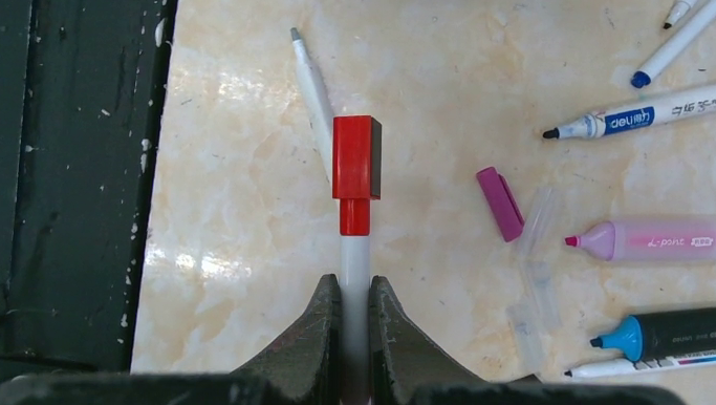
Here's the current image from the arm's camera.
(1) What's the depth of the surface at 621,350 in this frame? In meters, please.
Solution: Around 0.267 m.
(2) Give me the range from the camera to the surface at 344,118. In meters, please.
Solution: It's about 0.128 m away.
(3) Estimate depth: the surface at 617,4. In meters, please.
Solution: 0.247 m.
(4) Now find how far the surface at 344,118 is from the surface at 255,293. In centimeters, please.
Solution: 15.9 cm or so.
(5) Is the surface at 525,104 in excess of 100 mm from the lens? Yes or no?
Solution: Yes.
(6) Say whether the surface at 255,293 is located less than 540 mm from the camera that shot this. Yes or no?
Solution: Yes.
